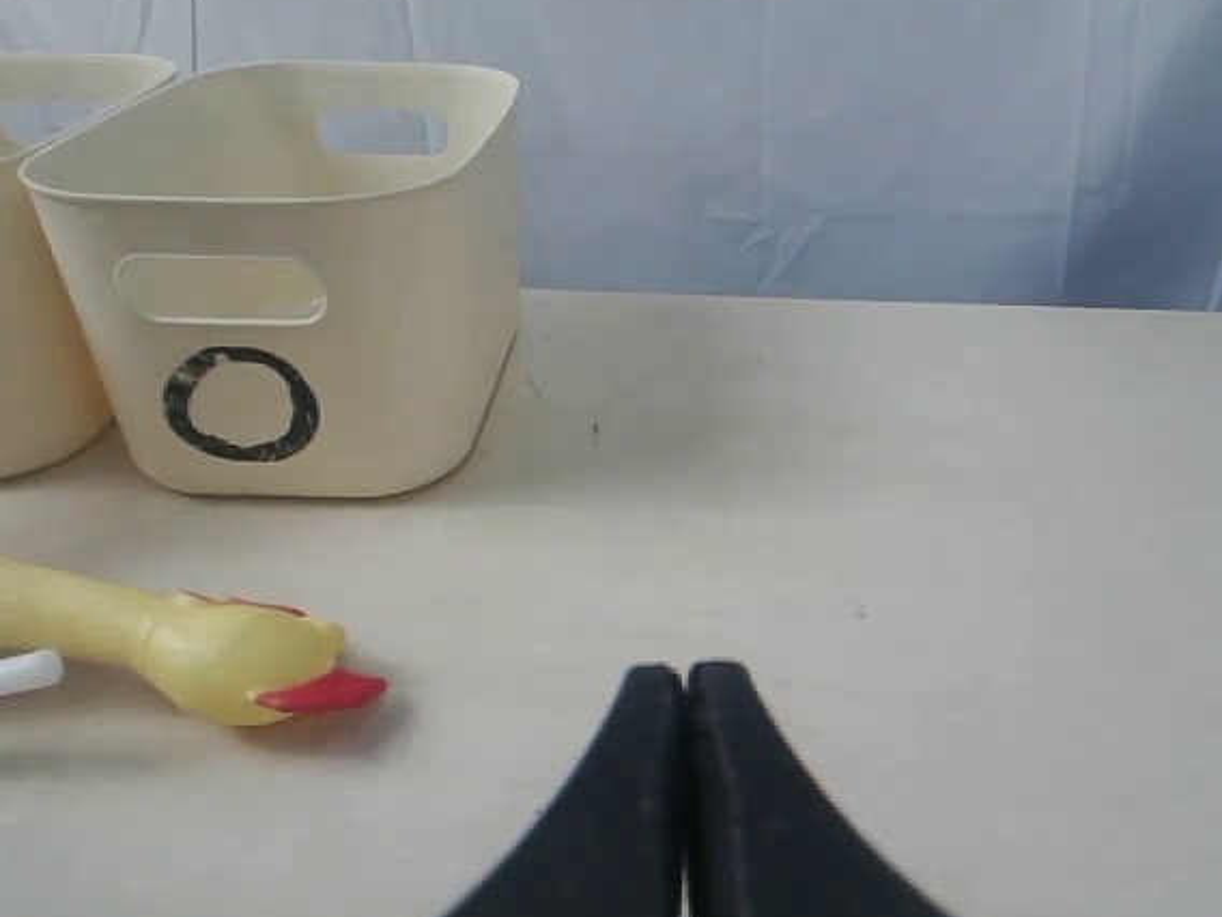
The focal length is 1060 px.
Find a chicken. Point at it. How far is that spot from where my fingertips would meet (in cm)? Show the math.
Where the fingertips would meet: pixel (679, 737), depth ≈ 12.0 cm
Chicken: pixel (242, 664), depth ≈ 34.8 cm
Ahead = object depth - fingertip depth = 34.8 - 12.0 = 22.8 cm
Right of the fingertips ≈ -14.4 cm
Down from the fingertips ≈ 3.6 cm
Total distance = sqrt(ahead^2 + right^2 + down^2) = sqrt(22.8^2 + (-14.4)^2 + 3.6^2) = 27.2 cm
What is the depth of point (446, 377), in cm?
47.3
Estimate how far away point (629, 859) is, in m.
0.08
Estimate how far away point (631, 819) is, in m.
0.08
